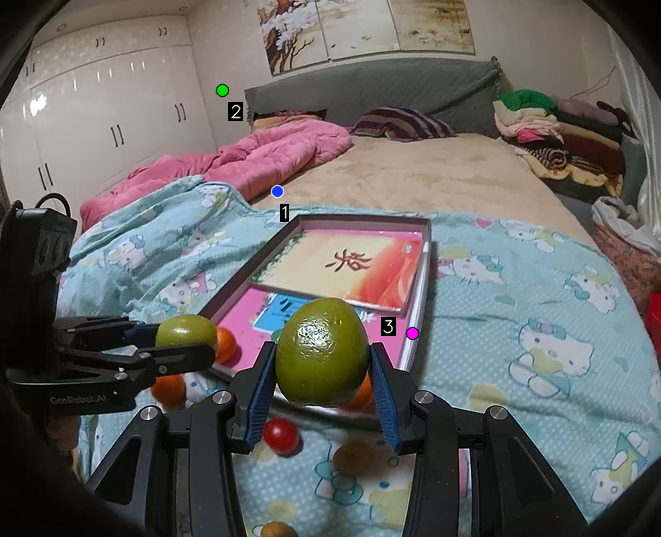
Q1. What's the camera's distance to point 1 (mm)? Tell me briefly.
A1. Close to 711 millimeters.

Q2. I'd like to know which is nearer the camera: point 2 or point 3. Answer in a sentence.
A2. It looks like point 3 is nearer.

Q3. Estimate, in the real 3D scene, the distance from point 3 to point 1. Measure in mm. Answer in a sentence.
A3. My estimate is 619 millimeters.

